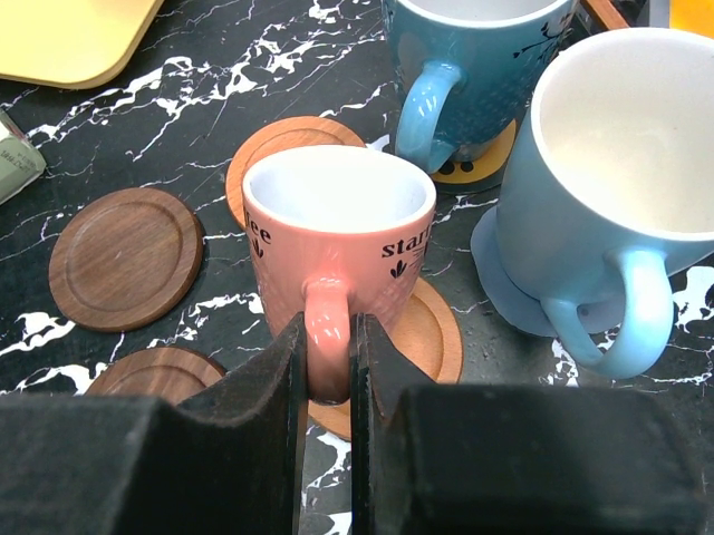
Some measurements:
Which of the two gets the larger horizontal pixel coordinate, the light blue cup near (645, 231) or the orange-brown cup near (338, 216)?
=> the light blue cup
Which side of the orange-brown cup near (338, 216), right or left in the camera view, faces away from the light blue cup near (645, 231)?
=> left
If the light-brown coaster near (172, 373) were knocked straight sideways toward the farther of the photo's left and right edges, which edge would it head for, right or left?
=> right
